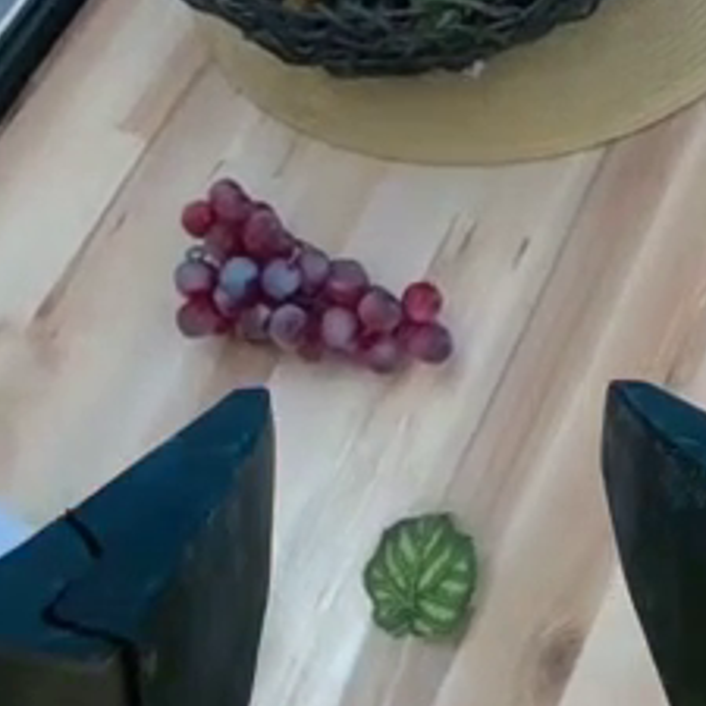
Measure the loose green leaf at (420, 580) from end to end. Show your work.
Actual size ≈ 4.8 cm
Edge pixels: (420, 516), (420, 638)
Apparent size = 638 − 516 = 122 px
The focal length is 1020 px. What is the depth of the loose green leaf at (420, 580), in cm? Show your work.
Distance = focal length × actual size / apparent size = 1020 × 4.8 / 122 = 40.1 cm
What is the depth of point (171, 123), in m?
0.56
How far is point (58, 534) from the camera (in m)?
0.07
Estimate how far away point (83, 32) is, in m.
0.60
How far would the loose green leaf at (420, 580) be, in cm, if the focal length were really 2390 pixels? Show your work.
Distance = focal length × actual size / apparent size = 2390 × 4.8 / 122 = 94.0 cm
